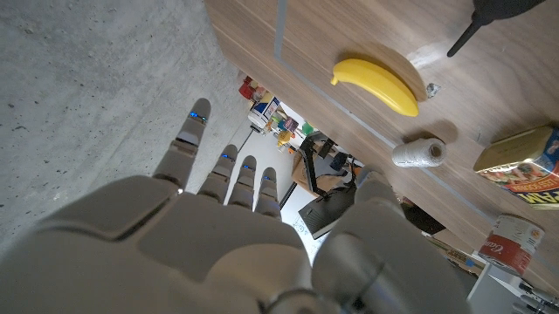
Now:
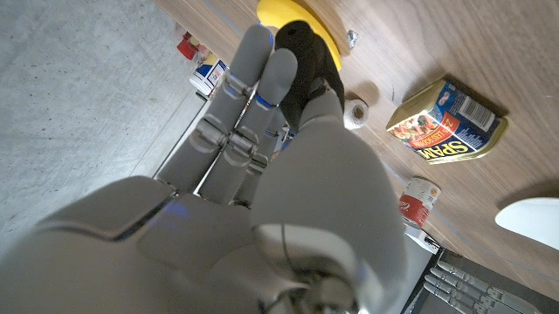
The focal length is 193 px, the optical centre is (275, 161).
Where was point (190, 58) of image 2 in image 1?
[249, 98]
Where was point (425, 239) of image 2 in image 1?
[521, 286]
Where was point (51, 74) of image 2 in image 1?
[158, 125]
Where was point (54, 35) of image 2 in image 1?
[165, 98]
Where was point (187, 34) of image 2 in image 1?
[248, 79]
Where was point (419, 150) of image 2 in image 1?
[520, 194]
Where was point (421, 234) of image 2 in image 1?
[514, 279]
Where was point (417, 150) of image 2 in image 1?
[516, 193]
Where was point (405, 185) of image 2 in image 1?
[492, 223]
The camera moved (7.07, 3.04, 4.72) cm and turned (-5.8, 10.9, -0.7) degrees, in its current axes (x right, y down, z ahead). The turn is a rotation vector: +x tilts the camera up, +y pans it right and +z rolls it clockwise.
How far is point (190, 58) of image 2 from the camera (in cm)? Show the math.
Match in image 1: (249, 98)
Lens distortion: small, but non-square pixels can throw off triangulation
Depth ~ 91.8 cm
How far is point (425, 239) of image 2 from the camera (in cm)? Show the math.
Match in image 1: (521, 286)
Lens distortion: small, but non-square pixels can throw off triangulation
Depth ~ 84.5 cm
